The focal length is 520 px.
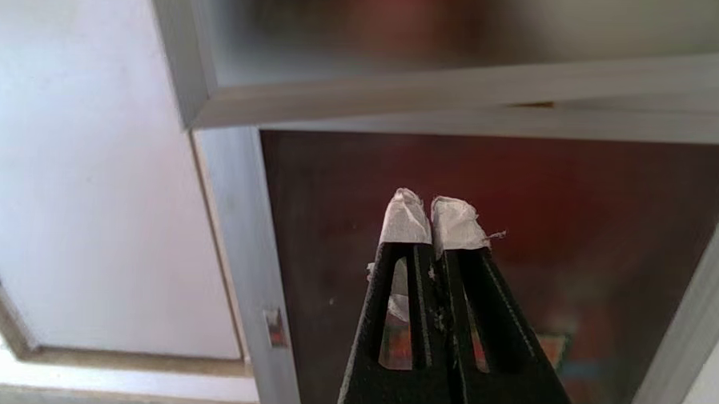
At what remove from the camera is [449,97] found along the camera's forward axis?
0.45 m

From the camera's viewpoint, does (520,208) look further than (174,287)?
No

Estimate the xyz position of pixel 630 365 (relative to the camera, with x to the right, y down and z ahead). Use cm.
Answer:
(41.7, 25.2, 75.5)

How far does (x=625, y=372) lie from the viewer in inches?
30.15

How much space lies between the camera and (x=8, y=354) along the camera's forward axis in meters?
1.24

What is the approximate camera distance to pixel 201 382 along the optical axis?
1.21 meters

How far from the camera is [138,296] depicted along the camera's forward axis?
3.654 feet

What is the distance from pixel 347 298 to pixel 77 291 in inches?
28.03

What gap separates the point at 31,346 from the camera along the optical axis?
1.25 m

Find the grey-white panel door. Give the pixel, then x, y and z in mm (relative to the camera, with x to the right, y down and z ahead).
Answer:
(55, 149), at (-532, -91, 920)

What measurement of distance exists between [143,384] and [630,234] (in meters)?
1.14

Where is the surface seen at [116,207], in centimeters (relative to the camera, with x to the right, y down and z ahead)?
(-45.7, 1.2, 98.0)

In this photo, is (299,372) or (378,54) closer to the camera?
(378,54)

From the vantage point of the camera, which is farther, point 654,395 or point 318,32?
point 654,395

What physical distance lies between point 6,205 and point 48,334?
0.38 metres

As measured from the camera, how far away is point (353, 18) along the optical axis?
53.7cm

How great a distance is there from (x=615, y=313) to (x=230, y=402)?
0.94 metres

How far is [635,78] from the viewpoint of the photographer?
46.4 cm
